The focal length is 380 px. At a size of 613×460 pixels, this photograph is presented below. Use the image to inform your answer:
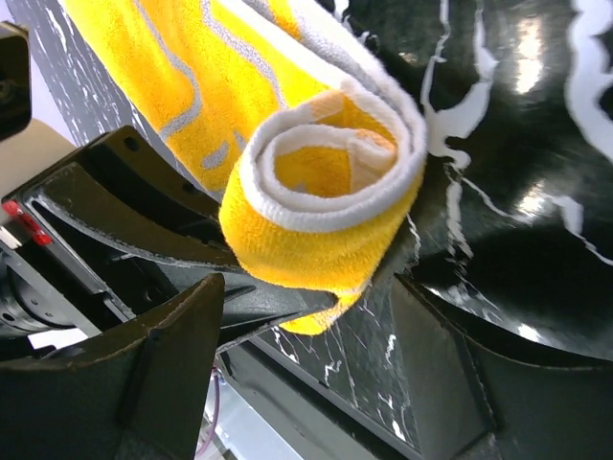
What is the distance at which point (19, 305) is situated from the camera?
6.80 inches

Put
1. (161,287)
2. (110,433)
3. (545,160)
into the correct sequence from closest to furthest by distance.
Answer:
(110,433), (545,160), (161,287)

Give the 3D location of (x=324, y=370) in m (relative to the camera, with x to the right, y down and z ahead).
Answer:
(0.009, 0.093, 0.256)

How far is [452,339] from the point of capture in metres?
0.09

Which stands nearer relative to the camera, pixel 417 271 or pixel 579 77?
pixel 579 77

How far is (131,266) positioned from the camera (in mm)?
159

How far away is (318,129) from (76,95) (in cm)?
46.2

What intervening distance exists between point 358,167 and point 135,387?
8.3 cm

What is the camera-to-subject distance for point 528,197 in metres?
0.10

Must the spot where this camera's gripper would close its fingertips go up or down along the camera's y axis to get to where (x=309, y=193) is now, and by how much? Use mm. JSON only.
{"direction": "up", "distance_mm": 32}

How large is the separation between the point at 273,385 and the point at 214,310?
26.0 centimetres

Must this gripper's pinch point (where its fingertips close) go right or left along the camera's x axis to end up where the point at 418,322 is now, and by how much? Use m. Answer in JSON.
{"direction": "right", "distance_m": 0.034}

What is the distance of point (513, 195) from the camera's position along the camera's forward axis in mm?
103

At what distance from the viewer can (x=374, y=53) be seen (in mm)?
115

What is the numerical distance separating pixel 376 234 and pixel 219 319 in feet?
0.23

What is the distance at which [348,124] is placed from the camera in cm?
11.9

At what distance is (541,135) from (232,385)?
19.21 inches

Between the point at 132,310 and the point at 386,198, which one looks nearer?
the point at 386,198

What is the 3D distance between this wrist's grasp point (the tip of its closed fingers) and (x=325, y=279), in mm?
19

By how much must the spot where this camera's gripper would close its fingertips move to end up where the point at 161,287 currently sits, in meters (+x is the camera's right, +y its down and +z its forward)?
(-0.065, 0.005, 0.019)

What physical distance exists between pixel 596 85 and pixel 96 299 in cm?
18.2

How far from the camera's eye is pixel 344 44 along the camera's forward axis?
120mm

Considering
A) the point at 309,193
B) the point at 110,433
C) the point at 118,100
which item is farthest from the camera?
the point at 118,100

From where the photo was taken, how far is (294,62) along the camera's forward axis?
5.22 inches

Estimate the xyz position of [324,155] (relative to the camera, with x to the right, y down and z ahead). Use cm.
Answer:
(0.4, -2.4, 11.6)

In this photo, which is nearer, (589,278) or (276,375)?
(589,278)

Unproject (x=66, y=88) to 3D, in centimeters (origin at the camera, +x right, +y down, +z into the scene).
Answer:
(-31.3, -18.7, 47.6)
